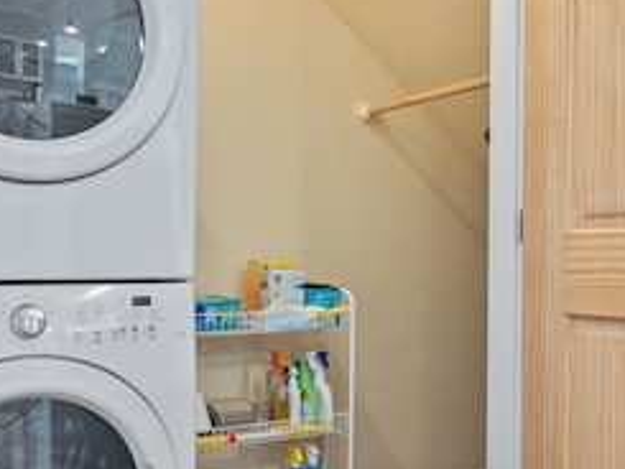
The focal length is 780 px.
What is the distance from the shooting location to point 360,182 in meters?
2.73

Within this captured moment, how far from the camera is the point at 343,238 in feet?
8.83

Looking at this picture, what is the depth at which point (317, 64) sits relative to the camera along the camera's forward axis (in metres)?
2.63

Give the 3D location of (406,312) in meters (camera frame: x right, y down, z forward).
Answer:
(0.34, 0.28, 2.85)

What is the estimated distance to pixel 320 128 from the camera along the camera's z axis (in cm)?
263

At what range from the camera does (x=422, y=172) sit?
2.89 metres

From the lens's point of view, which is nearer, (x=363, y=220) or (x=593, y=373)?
(x=593, y=373)

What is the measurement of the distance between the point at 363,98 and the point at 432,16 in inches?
16.3

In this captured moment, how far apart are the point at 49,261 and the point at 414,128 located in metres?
1.77

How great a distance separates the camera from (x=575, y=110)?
1610 mm

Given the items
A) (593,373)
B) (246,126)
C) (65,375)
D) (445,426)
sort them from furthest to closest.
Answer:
(445,426)
(246,126)
(593,373)
(65,375)

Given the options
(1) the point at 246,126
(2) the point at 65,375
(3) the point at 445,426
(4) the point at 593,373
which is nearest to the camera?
(2) the point at 65,375

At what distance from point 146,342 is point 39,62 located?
541 mm

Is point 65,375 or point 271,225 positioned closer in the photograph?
point 65,375

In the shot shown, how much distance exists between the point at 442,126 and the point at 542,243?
1297 mm

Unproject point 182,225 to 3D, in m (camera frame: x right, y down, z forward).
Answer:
(-0.25, -0.02, 1.48)

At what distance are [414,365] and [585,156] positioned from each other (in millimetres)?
1436

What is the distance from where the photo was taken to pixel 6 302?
4.22 ft

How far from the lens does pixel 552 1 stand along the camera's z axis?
5.40 ft

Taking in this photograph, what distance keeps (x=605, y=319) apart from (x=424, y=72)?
4.45ft

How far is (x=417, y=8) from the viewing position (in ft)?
7.98

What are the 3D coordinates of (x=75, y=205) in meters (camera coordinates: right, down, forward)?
(-0.42, -0.05, 1.36)

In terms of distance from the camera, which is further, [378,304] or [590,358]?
[378,304]
